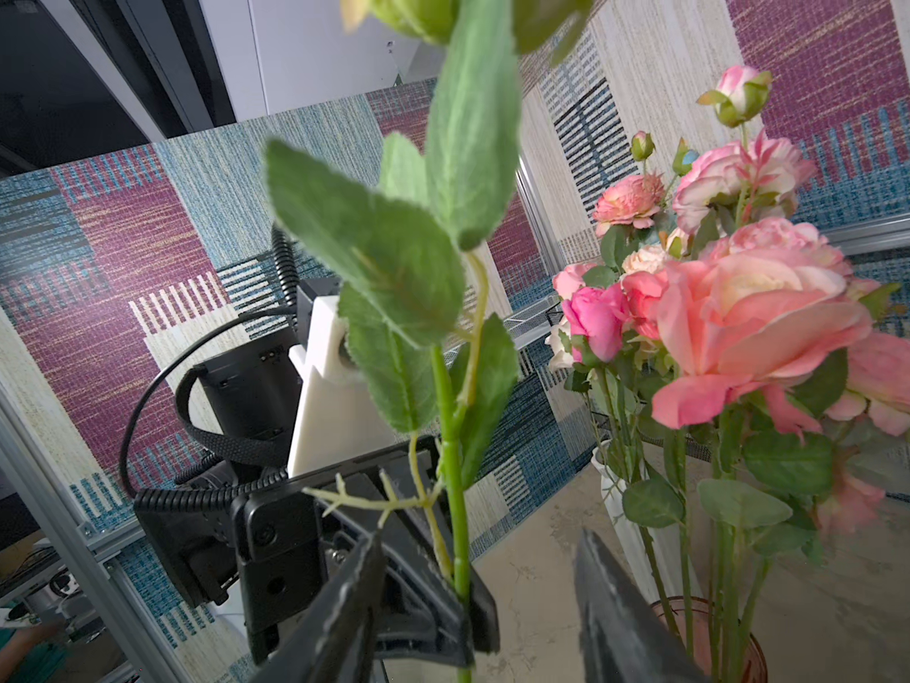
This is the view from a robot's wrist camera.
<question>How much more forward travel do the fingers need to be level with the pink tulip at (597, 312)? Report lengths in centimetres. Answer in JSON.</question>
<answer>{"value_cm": 19.2}</answer>
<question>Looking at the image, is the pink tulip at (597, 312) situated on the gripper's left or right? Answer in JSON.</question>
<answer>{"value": "right"}</answer>
